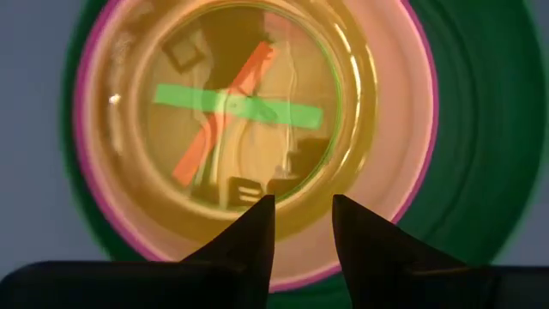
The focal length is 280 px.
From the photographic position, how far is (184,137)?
0.160m

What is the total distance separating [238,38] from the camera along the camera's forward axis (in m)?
0.164

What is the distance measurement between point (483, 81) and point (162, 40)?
0.601 ft

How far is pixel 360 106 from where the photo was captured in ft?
0.520

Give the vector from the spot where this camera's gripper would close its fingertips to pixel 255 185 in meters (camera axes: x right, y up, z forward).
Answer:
(-0.022, 0.003, 0.046)

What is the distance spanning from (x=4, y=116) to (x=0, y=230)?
82 millimetres

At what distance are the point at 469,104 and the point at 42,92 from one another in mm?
280

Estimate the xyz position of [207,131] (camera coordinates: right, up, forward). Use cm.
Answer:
(-4.0, 1.5, 16.0)

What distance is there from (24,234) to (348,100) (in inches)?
9.47

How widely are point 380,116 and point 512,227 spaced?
3.32 inches

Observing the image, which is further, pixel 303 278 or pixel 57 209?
pixel 57 209

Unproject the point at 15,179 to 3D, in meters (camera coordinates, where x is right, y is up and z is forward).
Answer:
(-0.188, -0.016, 0.197)

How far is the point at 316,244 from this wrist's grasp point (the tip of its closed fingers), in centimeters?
4.8

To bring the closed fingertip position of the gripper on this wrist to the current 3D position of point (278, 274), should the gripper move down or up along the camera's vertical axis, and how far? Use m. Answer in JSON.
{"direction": "down", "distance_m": 0.042}

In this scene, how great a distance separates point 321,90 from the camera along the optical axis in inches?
6.36

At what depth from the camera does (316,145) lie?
0.520 ft

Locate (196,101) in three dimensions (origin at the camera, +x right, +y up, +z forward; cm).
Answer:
(-4.7, 3.2, 16.1)

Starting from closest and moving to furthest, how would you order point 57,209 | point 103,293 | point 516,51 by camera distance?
point 103,293
point 516,51
point 57,209

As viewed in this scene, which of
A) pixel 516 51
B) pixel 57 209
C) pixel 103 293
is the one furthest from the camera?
pixel 57 209

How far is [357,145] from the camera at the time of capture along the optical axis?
15.8cm

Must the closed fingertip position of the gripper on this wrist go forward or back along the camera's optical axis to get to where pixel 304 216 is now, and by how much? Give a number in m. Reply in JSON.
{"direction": "forward", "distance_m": 0.042}

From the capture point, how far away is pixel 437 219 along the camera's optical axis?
0.505 ft

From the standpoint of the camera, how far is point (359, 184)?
0.506ft

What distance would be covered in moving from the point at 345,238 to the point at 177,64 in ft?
0.445

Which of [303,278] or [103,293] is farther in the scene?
[303,278]

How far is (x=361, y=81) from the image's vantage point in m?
0.159

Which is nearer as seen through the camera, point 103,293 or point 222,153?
point 103,293
